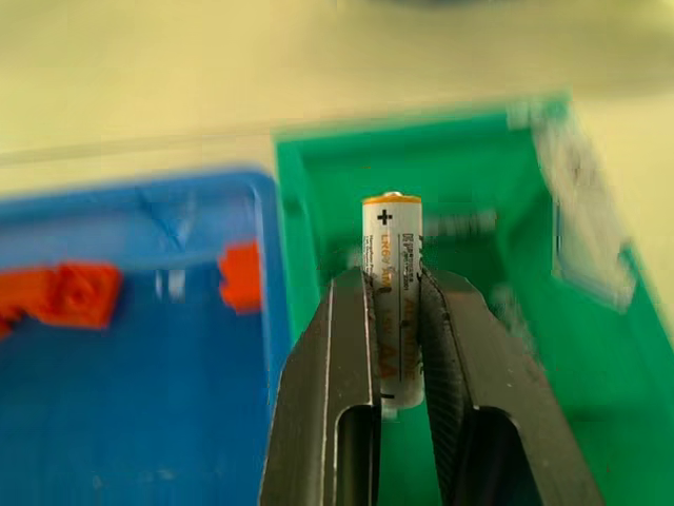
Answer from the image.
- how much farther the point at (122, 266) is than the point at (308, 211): 6 cm
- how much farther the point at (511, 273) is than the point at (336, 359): 14 cm
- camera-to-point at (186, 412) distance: 19 cm
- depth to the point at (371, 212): 9 cm
